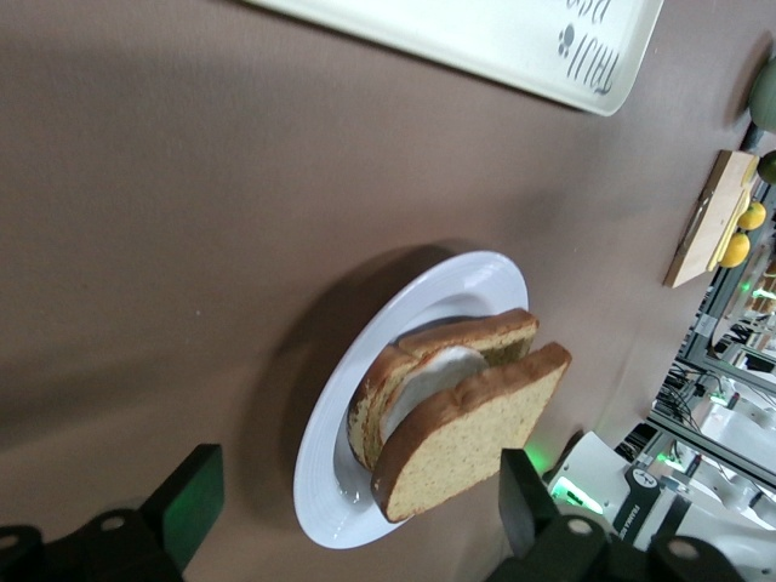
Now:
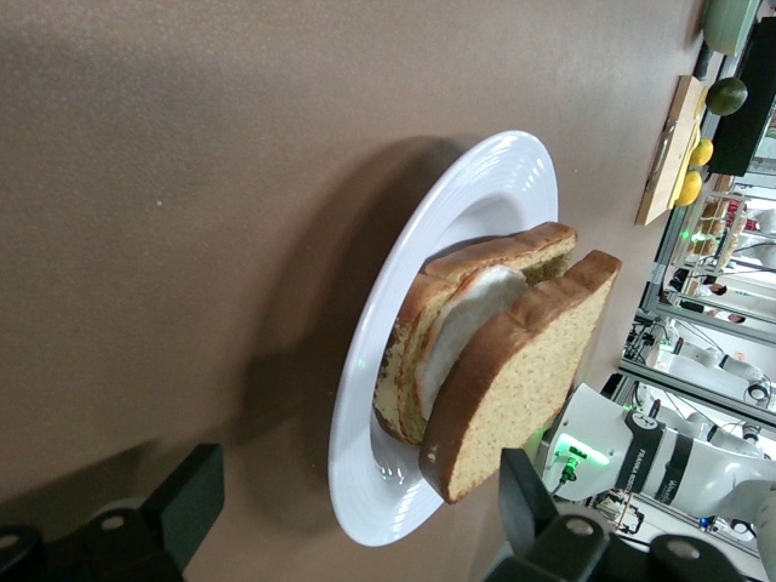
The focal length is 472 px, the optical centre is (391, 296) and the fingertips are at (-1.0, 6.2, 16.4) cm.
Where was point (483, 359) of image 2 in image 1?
[417, 425]
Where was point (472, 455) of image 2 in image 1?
[409, 491]
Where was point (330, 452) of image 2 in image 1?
[295, 474]
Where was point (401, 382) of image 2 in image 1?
[367, 428]
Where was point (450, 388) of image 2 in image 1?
[393, 441]
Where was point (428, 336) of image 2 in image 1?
[392, 396]
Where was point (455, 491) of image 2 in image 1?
[395, 514]
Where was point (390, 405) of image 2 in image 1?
[358, 443]
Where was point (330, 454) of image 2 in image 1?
[295, 475]
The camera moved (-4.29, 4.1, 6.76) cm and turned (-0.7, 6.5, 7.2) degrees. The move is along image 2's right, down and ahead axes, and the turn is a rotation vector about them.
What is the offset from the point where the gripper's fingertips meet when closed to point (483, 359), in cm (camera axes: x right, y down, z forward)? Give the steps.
In image 1: (417, 425)
Lens distortion: small
Corrected for the turn = (417, 425) rotated by (0.7, -6.5, -7.2) degrees = (379, 418)
Shift in x = 379 − 483 = -104 px
Pixels from centre = 379 − 391 = -12 px
Depth = (focal length × move right − pixels from centre × move ahead) / shift = (472 × (-4.29) − (-12) × 6.76) / (-104) = (-2024.88 − (-81.12)) / (-104) = -1943.76 / (-104) = 18.7 cm
Right of the camera = (x − centre x) × depth / focal length = (483 − 391) × 18.7 / 472 = 3.6 cm
Down from the camera = (y − centre y) × depth / focal length = (359 − 296) × 18.7 / 472 = 2.5 cm
Offset = (right, down, depth) − fingertips = (3.6, 2.5, 18.7) − (-1.0, 6.2, 16.4) = (4.6, -3.7, 2.3) cm
Between the fingers? no
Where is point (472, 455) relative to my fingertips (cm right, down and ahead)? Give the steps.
In image 1: (409, 491)
Lens distortion: small
Corrected for the turn = (409, 491) rotated by (0.7, -6.5, -7.2) degrees = (379, 484)
Shift in x = 379 − 472 = -93 px
Pixels from centre = 379 − 391 = -12 px
Depth = (focal length × move right − pixels from centre × move ahead) / shift = (472 × (-4.29) − (-12) × 6.76) / (-93) = (-2024.88 − (-81.12)) / (-93) = -1943.76 / (-93) = 20.9 cm
Right of the camera = (x − centre x) × depth / focal length = (472 − 391) × 20.9 / 472 = 3.6 cm
Down from the camera = (y − centre y) × depth / focal length = (455 − 296) × 20.9 / 472 = 7.0 cm
Offset = (right, down, depth) − fingertips = (3.6, 7.0, 20.9) − (-1.0, 6.2, 16.4) = (4.6, 0.8, 4.5) cm
Between the fingers? no
